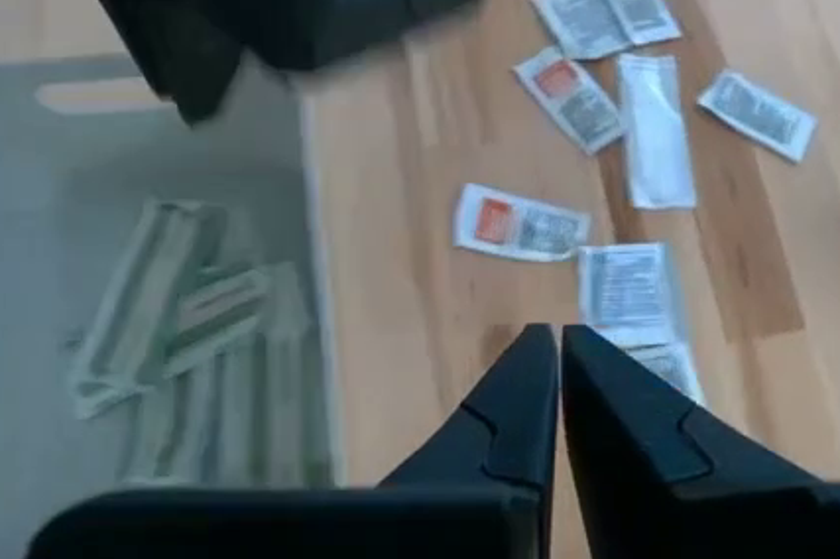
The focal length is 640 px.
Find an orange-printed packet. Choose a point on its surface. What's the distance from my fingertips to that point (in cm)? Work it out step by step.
Where the fingertips would meet: at (564, 346), depth ≈ 10.9 cm
Orange-printed packet: at (512, 227), depth ≈ 30.9 cm
Forward = object depth - fingertip depth = 30.9 - 10.9 = 20.0 cm
Right of the fingertips ≈ -0.6 cm
Down from the fingertips ≈ -2.4 cm
Straight-line distance = √(forward² + right² + down²) = √(20.0² + (-0.6)² + (-2.4)²) = 20.2 cm
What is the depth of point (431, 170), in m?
0.313
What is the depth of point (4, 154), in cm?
25.6
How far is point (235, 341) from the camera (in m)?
0.268
